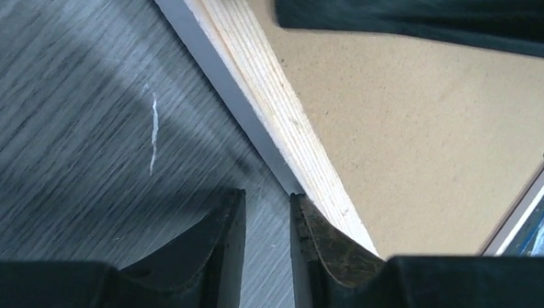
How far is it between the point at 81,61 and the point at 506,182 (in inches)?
12.86

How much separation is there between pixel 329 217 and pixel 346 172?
0.028m

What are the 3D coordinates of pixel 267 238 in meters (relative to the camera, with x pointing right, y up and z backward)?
(-0.002, -0.036, -0.170)

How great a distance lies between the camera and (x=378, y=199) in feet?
0.692

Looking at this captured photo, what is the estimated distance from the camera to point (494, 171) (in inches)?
11.63

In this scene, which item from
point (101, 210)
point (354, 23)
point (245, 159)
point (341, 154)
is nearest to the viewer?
point (354, 23)

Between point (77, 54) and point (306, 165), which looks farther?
point (306, 165)

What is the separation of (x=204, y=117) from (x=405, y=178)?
0.135 metres

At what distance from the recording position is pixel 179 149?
128mm

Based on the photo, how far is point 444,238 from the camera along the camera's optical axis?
279 mm

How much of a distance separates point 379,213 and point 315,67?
0.340 feet

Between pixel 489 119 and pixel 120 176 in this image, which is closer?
pixel 120 176

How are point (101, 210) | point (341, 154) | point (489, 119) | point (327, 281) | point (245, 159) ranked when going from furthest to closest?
point (489, 119) → point (341, 154) → point (245, 159) → point (101, 210) → point (327, 281)

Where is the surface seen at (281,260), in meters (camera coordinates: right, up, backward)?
(0.004, -0.049, -0.182)

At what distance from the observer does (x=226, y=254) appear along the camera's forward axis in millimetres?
97

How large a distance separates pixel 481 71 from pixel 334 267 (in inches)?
8.01

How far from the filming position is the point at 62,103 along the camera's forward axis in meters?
0.101

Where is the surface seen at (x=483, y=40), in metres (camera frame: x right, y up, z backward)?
(0.046, 0.025, -0.086)

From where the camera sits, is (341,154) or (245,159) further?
(341,154)

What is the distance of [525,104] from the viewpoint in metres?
0.287

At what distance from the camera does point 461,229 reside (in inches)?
11.54

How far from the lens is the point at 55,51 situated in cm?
9.6

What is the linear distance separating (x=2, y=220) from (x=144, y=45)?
0.194 ft
